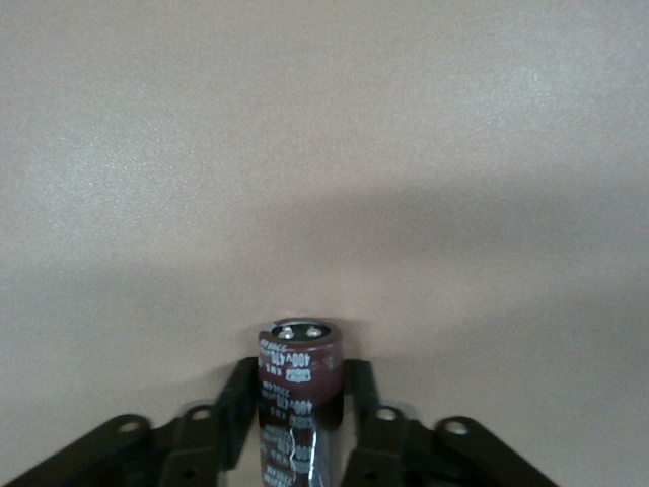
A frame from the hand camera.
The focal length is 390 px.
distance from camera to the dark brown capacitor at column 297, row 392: 132 millimeters
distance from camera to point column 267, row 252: 151 millimeters
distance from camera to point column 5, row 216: 148 millimeters
